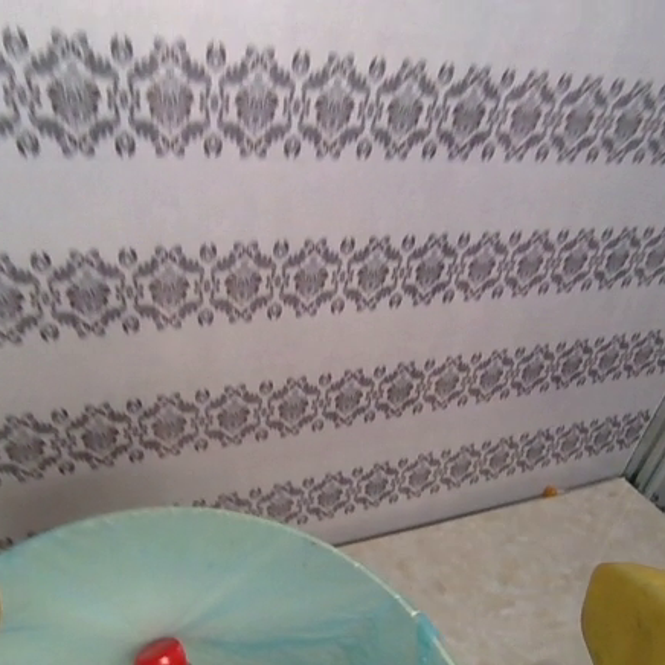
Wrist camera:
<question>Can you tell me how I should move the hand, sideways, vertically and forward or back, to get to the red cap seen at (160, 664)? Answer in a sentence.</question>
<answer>The fingertips need to go 0.077 m left, 0.242 m down and 0.174 m forward.</answer>
